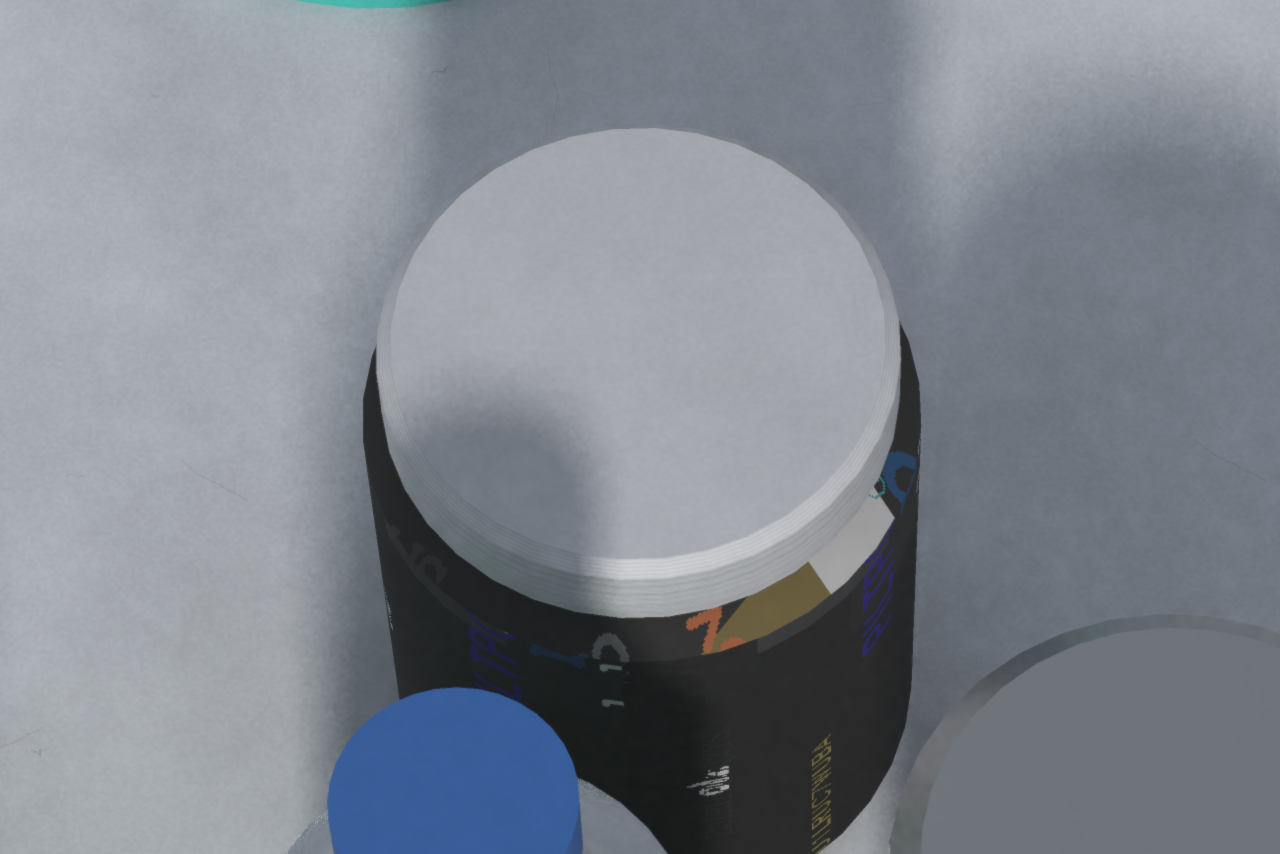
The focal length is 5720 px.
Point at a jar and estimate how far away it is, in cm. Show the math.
Location: (657, 477)
Edges: (370, 488), (918, 488)
Size in the image = 918 - 370 = 548 px
True size ≈ 7.4 cm
Distance = focal length · true size / size in the image = 5720 · 7.4 / 548 = 77.2 cm
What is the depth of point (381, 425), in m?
0.778
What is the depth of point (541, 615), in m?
0.763
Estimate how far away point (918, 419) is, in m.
0.779
